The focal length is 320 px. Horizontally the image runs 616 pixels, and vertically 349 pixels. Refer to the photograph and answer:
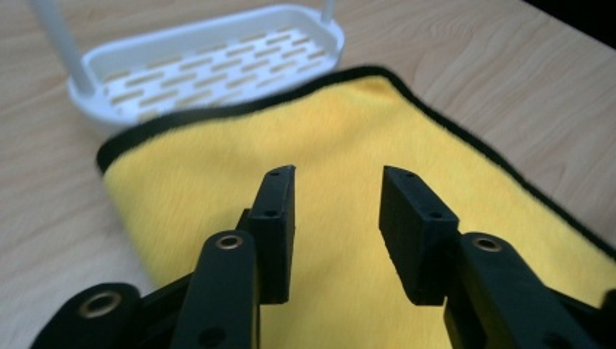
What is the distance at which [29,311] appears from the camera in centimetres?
11.8

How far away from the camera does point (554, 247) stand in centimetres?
16.5

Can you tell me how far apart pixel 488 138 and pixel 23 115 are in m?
0.282

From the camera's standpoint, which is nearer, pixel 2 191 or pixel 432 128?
pixel 2 191

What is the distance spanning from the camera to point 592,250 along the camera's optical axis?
0.546 feet

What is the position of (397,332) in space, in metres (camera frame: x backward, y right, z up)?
(-0.127, 0.036, -0.063)

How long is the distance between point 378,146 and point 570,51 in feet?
0.917

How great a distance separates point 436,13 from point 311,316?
1.042ft

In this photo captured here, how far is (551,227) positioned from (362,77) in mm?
141

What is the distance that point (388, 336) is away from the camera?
125 millimetres

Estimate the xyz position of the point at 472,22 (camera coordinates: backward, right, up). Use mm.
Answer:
(-317, 167, 154)

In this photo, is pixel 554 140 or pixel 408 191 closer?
pixel 408 191

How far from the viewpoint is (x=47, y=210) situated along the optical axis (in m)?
0.141

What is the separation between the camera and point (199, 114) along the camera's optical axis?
157 millimetres

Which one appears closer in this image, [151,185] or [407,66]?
[151,185]

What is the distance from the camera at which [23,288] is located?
0.401ft

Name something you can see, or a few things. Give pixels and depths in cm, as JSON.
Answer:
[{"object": "white slotted tray", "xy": [211, 66], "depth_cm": 19.6}, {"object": "yellow cloth", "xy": [349, 146], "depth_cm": 18.1}]

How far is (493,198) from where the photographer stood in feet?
0.580
